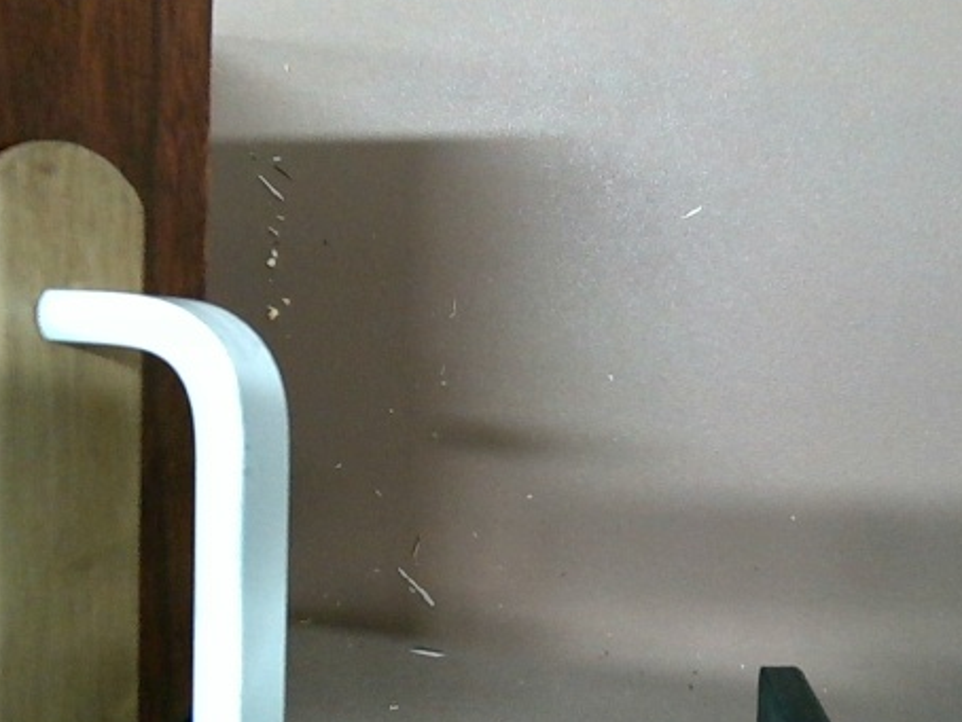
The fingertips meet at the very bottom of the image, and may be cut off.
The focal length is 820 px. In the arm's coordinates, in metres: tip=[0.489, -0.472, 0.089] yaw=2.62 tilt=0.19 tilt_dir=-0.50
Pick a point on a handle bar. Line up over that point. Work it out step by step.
Handle bar: pixel (229, 566)
Spot straight below the gripper: (601, 550)
Offset right in the image: about -0.026 m
Offset up in the image: about 0.043 m
Image right, in the arm's axes = (cos(yaw), sin(yaw)) = (cos(2.62), sin(2.62)) = (-0.867, 0.498)
Image up, in the arm's axes = (-sin(yaw), cos(yaw)) = (-0.498, -0.867)
Move = offset right * image right + offset up * image up = -0.026 * (-0.867, 0.498) + 0.043 * (-0.498, -0.867) = (0.001, -0.050) m
Goal = tip + move = (0.489, -0.472) + (0.001, -0.050) = (0.490, -0.522) m
Length of the move = sqrt(0.001^2 + (-0.050)^2) = 0.050 m
Lined up before moving (within 0.02 m)? 0.050 >= 0.02, so no
